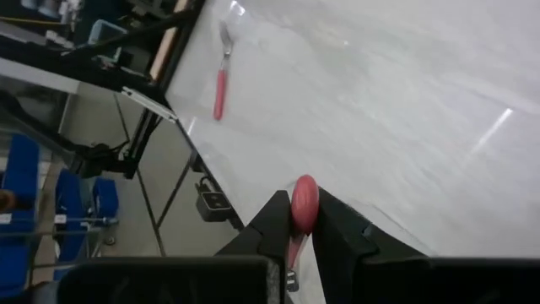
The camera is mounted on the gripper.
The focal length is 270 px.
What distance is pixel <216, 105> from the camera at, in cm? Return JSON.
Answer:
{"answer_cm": 53}
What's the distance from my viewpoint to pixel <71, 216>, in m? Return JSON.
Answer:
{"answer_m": 3.24}
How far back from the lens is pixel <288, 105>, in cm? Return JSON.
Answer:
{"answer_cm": 40}
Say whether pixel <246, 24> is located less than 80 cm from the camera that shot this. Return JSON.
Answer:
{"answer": true}
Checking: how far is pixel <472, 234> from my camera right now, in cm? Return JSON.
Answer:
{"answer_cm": 23}
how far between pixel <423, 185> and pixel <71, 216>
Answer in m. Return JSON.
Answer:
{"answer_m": 3.98}
